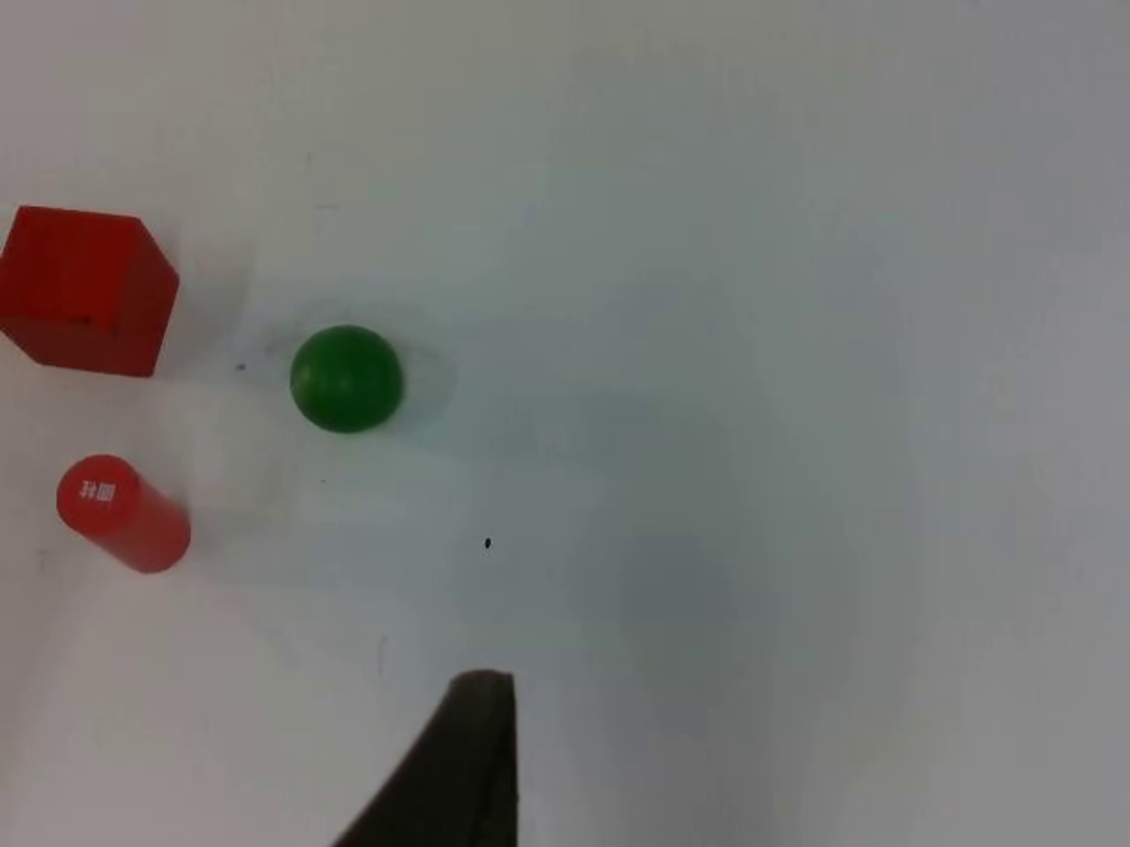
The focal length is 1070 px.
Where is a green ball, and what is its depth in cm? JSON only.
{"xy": [346, 378], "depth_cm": 41.1}
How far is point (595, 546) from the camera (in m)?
0.427
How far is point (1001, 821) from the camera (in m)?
0.391
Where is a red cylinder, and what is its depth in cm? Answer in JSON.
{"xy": [103, 498], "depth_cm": 37.0}
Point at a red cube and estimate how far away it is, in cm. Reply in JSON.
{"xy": [89, 283], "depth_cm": 41.0}
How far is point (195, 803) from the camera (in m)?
0.390
